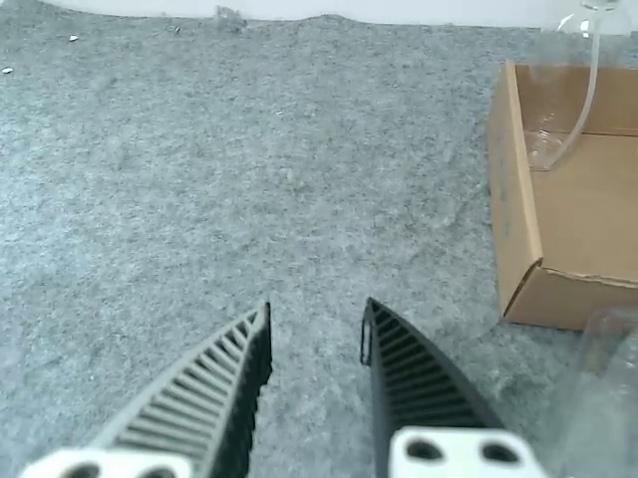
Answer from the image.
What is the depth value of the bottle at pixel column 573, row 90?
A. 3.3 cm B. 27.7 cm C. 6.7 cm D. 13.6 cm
B.
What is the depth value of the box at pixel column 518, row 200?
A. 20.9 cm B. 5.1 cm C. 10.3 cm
A.
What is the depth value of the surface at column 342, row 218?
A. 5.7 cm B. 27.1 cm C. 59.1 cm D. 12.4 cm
B.
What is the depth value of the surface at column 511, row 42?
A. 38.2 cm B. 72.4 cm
A.
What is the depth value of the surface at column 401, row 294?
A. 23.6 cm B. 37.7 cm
A.
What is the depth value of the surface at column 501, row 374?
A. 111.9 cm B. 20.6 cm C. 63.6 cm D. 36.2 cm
B.
